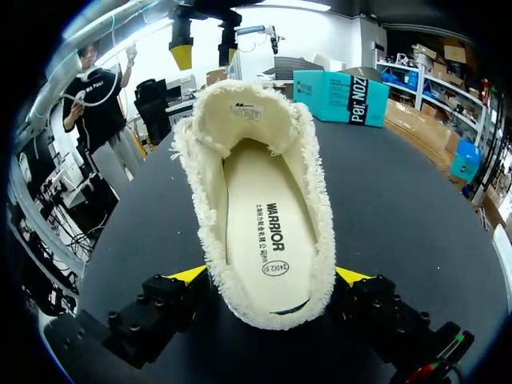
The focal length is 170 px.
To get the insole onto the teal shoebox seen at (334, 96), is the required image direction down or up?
Up
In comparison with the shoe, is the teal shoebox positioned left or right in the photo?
Right
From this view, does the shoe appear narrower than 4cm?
No
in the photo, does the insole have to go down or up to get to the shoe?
Up
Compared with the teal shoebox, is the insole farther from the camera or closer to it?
Closer
